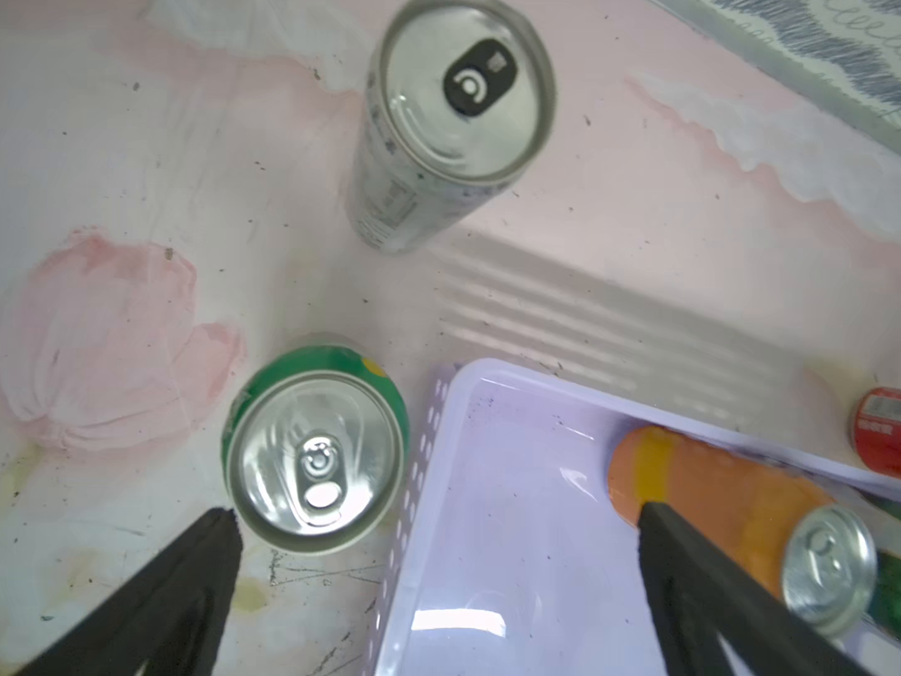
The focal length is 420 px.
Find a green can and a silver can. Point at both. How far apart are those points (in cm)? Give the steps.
Green can: pixel (314, 438), depth ≈ 13.4 cm
Silver can: pixel (459, 78), depth ≈ 12.0 cm
Gap in the image plane ≈ 11.1 cm
Depth gap = 13.4 - 12.0 = 1.4 cm
Straight-line distance = sqrt(gap in the image plane^2 + depth gap^2) = sqrt(11.1^2 + 1.4^2) = 11.2 cm
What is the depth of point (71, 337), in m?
0.215
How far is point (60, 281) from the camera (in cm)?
21.5
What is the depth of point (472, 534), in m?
0.261
